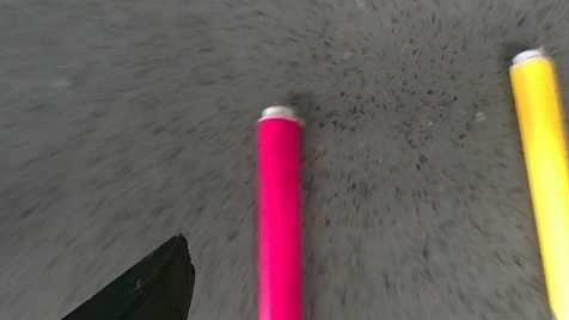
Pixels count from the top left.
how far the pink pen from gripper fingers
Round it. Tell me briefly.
Roughly 10 cm.

